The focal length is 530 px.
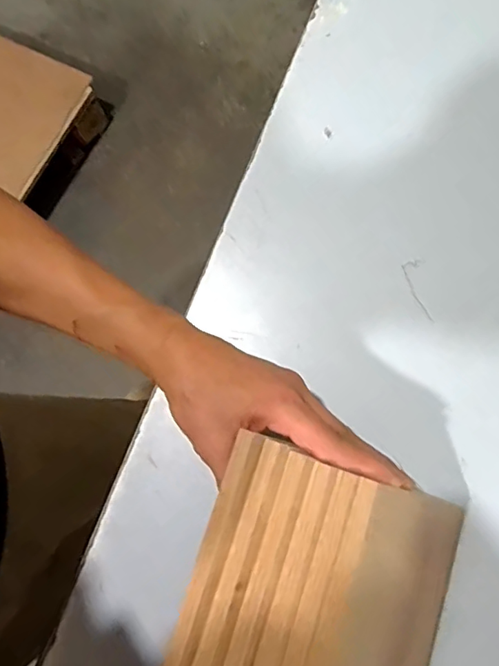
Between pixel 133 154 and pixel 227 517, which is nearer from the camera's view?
pixel 227 517

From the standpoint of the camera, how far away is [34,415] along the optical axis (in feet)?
1.86

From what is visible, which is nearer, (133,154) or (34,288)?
(34,288)

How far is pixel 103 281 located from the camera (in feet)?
1.16

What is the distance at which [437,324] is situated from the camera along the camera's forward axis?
1.400ft

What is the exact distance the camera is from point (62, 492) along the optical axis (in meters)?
0.55

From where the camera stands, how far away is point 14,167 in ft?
4.22

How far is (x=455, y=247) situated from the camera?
1.425ft

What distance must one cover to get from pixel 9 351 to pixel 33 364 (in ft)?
0.24

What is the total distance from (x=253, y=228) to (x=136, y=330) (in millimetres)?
155

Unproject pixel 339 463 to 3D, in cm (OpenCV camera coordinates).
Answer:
(5.3, 7.6, 31.6)

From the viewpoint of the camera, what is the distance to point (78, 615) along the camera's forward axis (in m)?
0.41

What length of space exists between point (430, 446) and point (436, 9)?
1.299ft

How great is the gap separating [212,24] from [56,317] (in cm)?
139.9

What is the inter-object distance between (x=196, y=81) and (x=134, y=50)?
0.36 m

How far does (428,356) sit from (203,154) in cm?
100.8

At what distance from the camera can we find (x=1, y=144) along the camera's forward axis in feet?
4.26

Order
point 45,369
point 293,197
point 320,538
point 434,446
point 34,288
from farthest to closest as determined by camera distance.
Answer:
point 45,369, point 293,197, point 434,446, point 34,288, point 320,538

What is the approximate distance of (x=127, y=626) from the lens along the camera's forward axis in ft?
1.34

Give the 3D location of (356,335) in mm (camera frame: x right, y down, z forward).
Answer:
(88, 2, 434)

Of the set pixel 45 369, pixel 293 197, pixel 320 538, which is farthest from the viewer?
pixel 45 369

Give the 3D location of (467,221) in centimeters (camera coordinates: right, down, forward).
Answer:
(18.5, -9.5, 43.7)

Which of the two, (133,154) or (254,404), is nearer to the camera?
(254,404)
